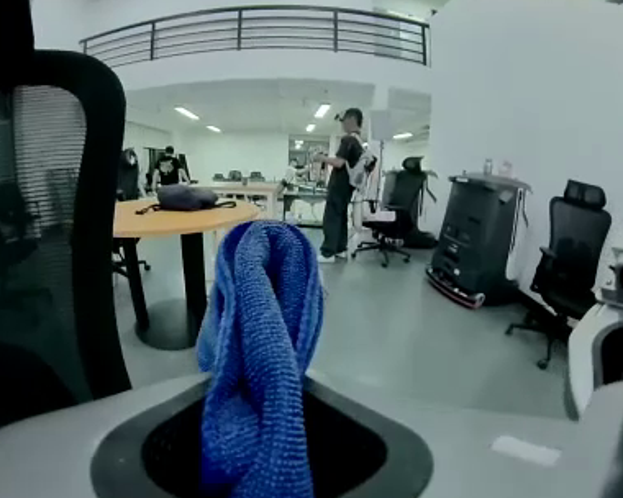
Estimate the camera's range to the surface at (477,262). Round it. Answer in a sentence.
The camera is 1.9 meters from the surface at (477,262).

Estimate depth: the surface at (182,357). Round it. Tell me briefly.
Around 1.2 meters.

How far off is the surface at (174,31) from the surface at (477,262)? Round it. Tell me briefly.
Roughly 4.9 meters.

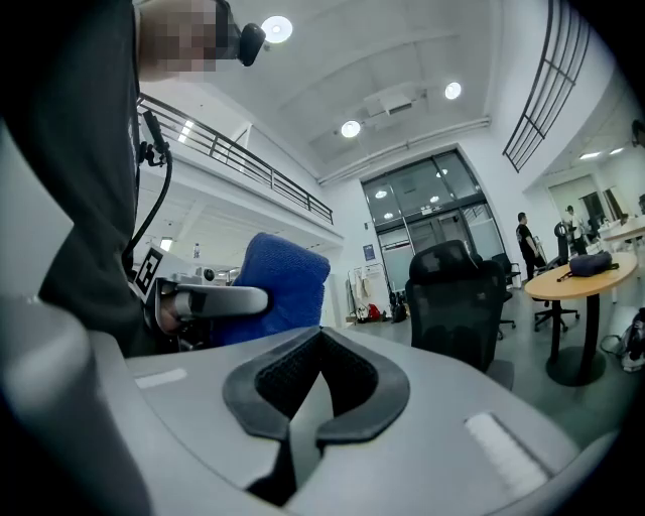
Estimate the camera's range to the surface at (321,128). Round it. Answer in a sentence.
The camera is 3.5 meters from the surface at (321,128).

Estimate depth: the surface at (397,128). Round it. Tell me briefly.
Around 3.5 meters.

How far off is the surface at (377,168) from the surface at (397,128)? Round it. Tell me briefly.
Roughly 1.4 meters.

